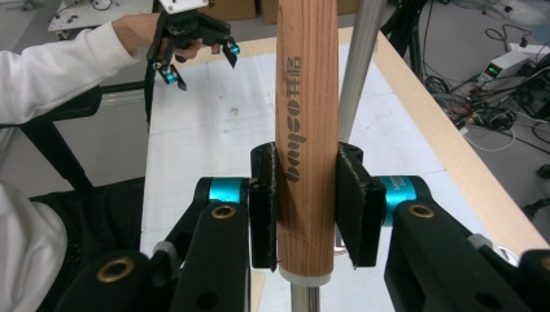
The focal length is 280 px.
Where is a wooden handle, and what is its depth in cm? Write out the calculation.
Position in the image: (306, 113)
Edges: (275, 142), (336, 143)
Span in pixels = sqrt((336 - 275)^2 + (143 - 142)^2) = 61 px
Physical span: about 2.0 cm
Distance from the camera = focal length * physical span / span in pixels = 280 * 2.0 / 61 = 9.2 cm
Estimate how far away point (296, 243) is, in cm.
9.7
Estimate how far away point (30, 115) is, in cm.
53.6
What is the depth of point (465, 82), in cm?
153.4
